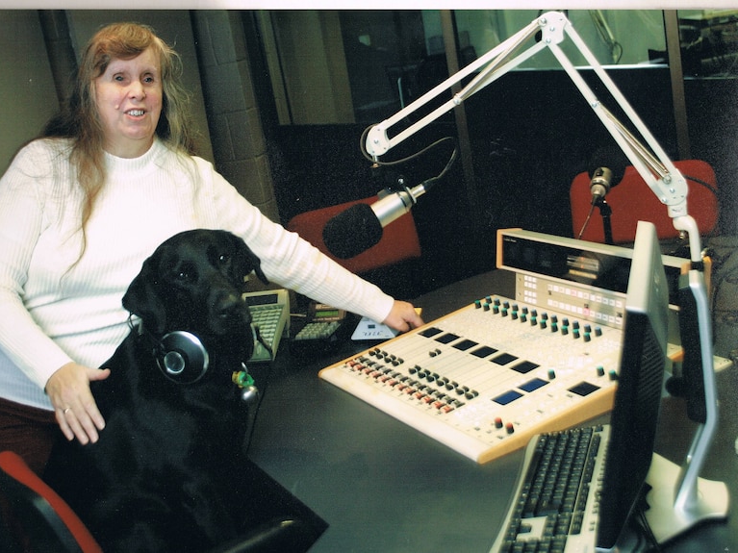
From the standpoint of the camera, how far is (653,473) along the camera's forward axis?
1.11m

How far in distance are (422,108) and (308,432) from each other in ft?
3.65

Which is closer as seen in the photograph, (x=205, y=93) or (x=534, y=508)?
(x=534, y=508)

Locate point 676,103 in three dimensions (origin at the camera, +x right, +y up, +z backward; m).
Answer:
(1.01, 0.57, -2.29)

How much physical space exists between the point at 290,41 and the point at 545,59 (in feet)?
3.65

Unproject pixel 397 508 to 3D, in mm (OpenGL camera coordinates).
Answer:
(47, -380, -1136)

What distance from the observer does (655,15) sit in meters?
2.11

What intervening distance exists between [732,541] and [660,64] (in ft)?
5.80

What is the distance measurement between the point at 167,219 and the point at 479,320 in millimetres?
792

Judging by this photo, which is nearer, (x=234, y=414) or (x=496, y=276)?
(x=234, y=414)

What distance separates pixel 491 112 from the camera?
7.89ft

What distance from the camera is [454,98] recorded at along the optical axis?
1433 millimetres

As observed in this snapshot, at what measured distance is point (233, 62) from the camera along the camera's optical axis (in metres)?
1.50

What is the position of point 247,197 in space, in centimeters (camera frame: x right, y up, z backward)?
(-28, 18, -158)

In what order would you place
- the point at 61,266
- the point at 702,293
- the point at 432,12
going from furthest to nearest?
the point at 432,12 → the point at 61,266 → the point at 702,293

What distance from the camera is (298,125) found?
63.8 inches

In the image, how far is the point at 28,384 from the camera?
125cm

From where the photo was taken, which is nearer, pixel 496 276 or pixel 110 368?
pixel 110 368

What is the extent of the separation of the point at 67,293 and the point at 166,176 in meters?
0.30

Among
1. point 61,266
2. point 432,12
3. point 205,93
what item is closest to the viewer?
point 61,266

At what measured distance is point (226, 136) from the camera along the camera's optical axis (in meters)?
1.51

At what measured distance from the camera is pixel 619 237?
2229 millimetres

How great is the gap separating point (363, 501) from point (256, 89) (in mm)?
920
